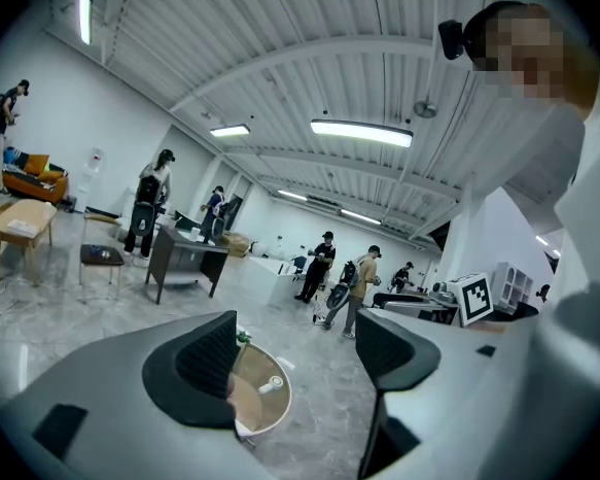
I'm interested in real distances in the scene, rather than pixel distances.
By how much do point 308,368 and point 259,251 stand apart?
13.444 ft

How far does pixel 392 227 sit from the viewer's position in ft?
14.750

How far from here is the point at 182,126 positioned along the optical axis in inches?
114.08

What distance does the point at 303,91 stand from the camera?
4.909 feet

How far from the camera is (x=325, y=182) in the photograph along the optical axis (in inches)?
160.34

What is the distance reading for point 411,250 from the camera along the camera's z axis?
174.83 inches

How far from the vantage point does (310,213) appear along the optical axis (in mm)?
5097

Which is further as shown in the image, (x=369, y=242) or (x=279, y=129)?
(x=369, y=242)

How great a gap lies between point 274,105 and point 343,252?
14.114 ft

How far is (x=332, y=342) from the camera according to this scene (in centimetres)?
208.5

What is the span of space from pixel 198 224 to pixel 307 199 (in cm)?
324.5

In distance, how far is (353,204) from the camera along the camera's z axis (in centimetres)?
416.1

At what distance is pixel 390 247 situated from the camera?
4684 millimetres

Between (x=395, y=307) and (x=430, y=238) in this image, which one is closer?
(x=395, y=307)

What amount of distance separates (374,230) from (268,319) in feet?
13.405

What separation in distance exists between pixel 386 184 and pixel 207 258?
139.65 inches

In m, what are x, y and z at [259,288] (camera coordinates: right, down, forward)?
(-0.694, 0.853, 2.590)

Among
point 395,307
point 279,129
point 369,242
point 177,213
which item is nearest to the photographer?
point 395,307

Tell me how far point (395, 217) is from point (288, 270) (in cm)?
306.5

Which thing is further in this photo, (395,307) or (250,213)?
(250,213)

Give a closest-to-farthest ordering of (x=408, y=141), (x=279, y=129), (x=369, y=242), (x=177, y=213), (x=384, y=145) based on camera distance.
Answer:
1. (x=408, y=141)
2. (x=384, y=145)
3. (x=279, y=129)
4. (x=177, y=213)
5. (x=369, y=242)

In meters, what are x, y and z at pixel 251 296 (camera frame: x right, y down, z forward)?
(-0.856, 1.002, 2.611)

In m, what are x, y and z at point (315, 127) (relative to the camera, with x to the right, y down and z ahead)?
(0.201, -1.441, 1.713)
